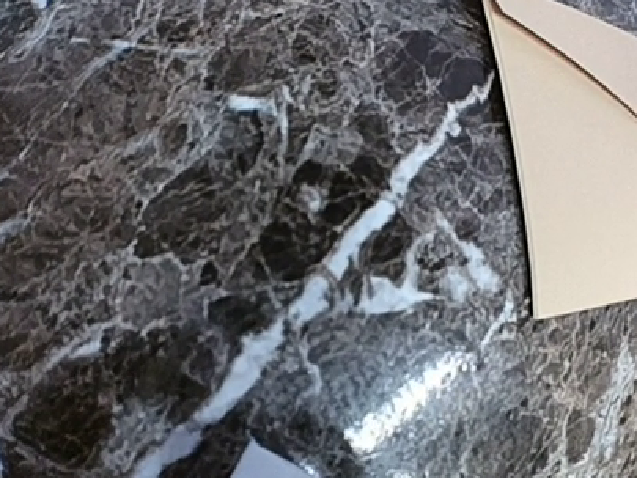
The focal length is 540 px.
Q1. Give the depth of the point at (557,279) relative to the camera. (Unit: mm) Leave out the unit.
A1. 148

Q2. Give the depth of the point at (301,213) relative to the camera. (Unit: mm) Leave out the unit.
A2. 119

Q3. Give the depth of the point at (258,209) relative to the camera. (Unit: mm) Leave out the unit.
A3. 115

Q4. Give the depth of the point at (164,88) relative to the camera. (Unit: mm) Leave out the unit.
A4. 111

Q5. Give the depth of the point at (560,54) relative to the camera. (Unit: mm) Leave out the unit.
A5. 165

Q6. Give the depth of the point at (231,227) relative to the camera. (Unit: mm) Leave out the unit.
A6. 112

